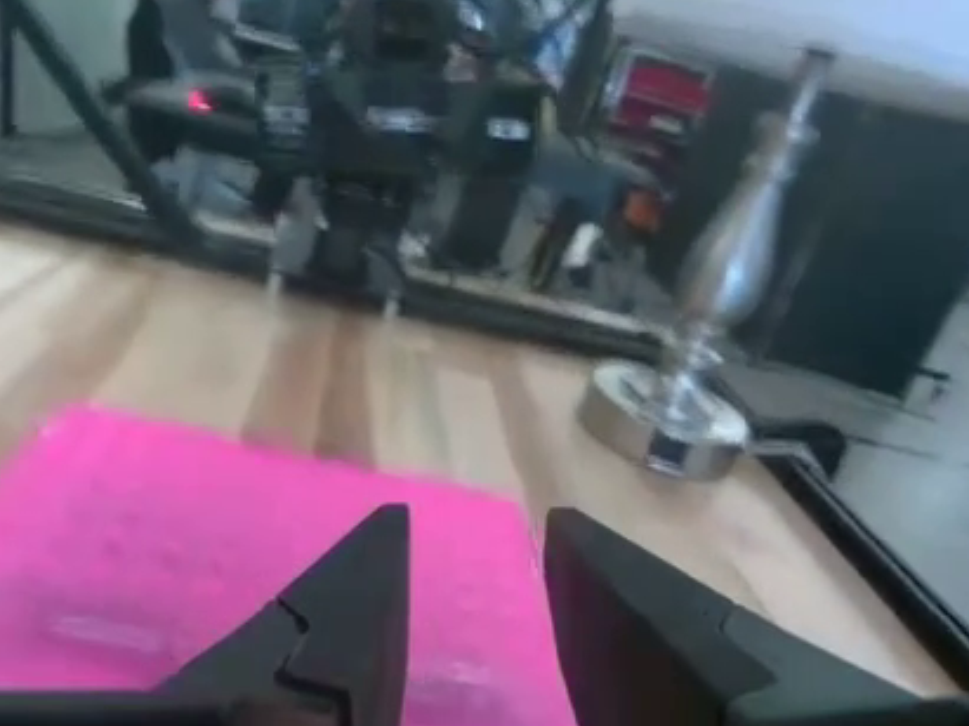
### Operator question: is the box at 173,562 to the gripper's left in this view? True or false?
True.

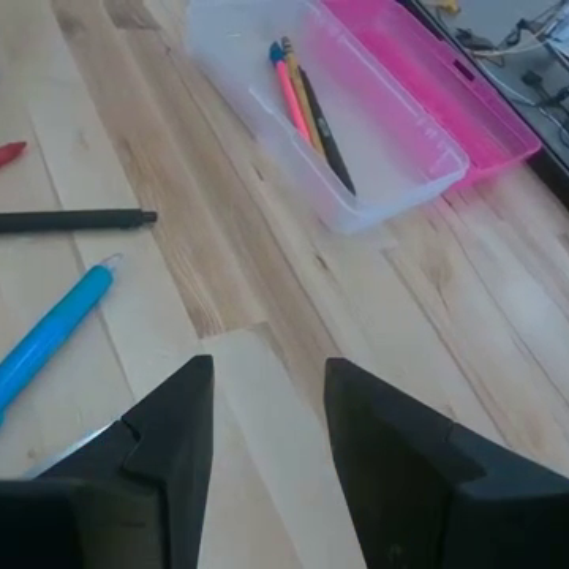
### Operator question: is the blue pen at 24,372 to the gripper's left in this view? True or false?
True.

